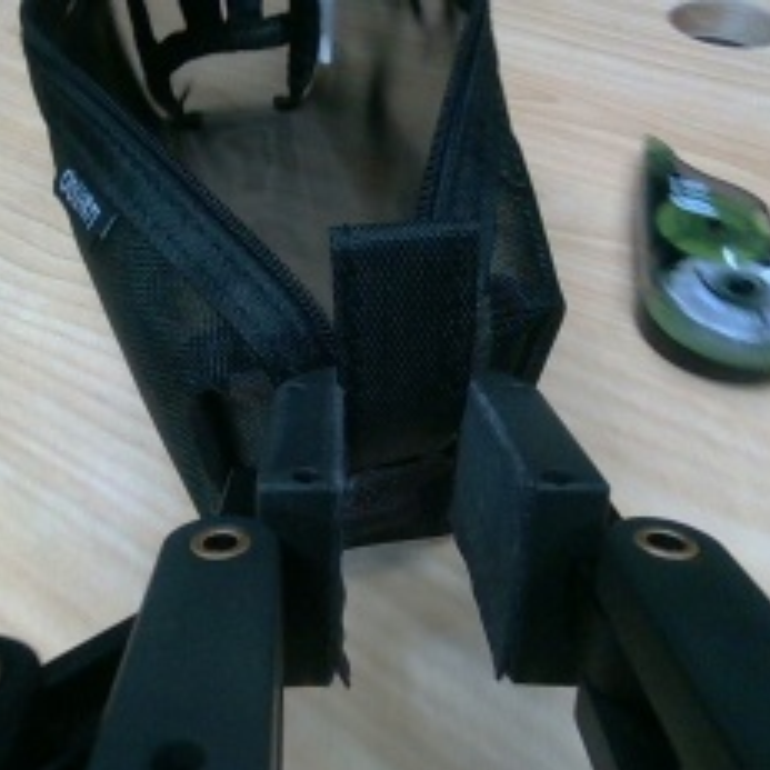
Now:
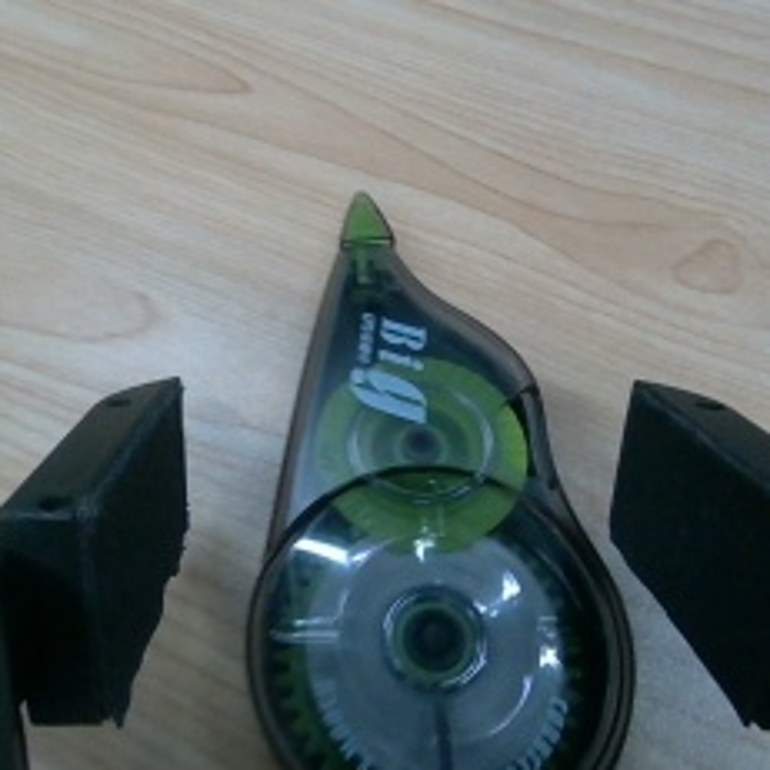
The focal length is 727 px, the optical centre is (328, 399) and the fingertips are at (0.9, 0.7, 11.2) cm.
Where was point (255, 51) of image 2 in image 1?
[554, 83]
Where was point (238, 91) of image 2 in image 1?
[551, 101]
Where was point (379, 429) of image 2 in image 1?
[692, 219]
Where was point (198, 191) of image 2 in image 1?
[543, 143]
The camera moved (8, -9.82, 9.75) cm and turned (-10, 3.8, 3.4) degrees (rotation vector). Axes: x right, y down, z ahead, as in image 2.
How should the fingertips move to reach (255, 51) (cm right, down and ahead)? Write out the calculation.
In image 1: (554, 83)
Lens distortion: small
Without the rotation = (554, 83) rotated by (10, -3.8, -3.4) degrees = (497, -87)
Disparity in x = 497 - 255 = 242 px
Pixels from centre = 497 - 328 = 169 px
Depth = (focal length * move right - pixels from centre * move ahead) / disparity = (727 * 8 - 169 * 9.75) / 242 = (5816 - 1647.75) / 242 = 4168.25 / 242 = 17.2 cm
Right of the camera = (x - centre x) * depth / focal length = (255 - 328) * 17.2 / 727 = -1.7 cm
Down from the camera = (y - centre y) * depth / focal length = (51 - 399) * 17.2 / 727 = -8.2 cm
From the fingertips = (right, down, depth) - fingertips = (-1.7, -8.2, 17.2) - (0.9, 0.7, 11.2) = (-2.6, -8.9, 6.0) cm
Between the fingers? no
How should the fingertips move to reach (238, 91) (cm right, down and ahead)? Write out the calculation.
In image 1: (551, 101)
Lens distortion: small
Without the rotation = (551, 101) rotated by (10, -3.8, -3.4) degrees = (494, -66)
Disparity in x = 494 - 238 = 256 px
Pixels from centre = 494 - 328 = 166 px
Depth = (focal length * move right - pixels from centre * move ahead) / disparity = (727 * 8 - 166 * 9.75) / 256 = (5816 - 1618.5) / 256 = 4197.5 / 256 = 16.4 cm
Right of the camera = (x - centre x) * depth / focal length = (238 - 328) * 16.4 / 727 = -2.0 cm
Down from the camera = (y - centre y) * depth / focal length = (91 - 399) * 16.4 / 727 = -6.9 cm
From the fingertips = (right, down, depth) - fingertips = (-2.0, -6.9, 16.4) - (0.9, 0.7, 11.2) = (-2.9, -7.6, 5.2) cm
Between the fingers? no
